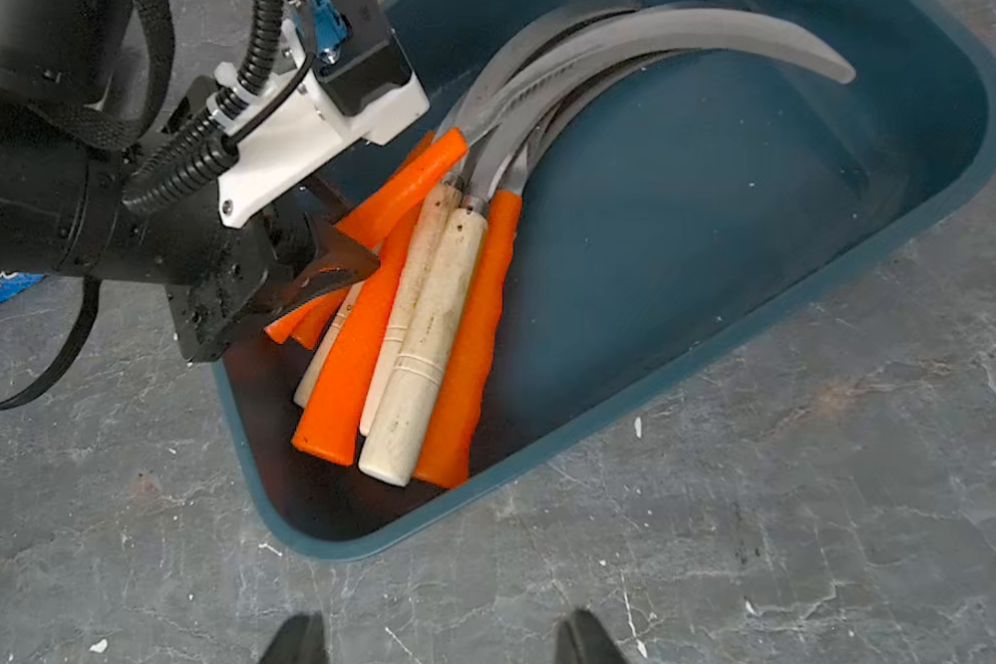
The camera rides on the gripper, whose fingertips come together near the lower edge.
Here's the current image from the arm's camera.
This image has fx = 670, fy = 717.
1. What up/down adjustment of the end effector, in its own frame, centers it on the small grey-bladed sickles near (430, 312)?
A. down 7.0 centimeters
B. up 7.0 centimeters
A. down 7.0 centimeters
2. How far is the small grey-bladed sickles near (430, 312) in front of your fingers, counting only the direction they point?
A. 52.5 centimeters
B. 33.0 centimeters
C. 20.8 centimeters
C. 20.8 centimeters
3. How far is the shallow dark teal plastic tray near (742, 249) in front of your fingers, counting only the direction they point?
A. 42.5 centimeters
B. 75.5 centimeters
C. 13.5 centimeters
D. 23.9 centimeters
D. 23.9 centimeters
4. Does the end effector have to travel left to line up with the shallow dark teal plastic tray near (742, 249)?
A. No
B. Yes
A. No
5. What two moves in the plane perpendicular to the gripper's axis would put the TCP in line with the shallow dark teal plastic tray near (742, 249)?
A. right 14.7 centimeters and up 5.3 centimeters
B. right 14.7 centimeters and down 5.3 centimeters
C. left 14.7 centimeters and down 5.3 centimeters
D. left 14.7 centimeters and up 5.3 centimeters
B. right 14.7 centimeters and down 5.3 centimeters
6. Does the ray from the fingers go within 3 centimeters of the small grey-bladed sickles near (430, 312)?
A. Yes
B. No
B. No
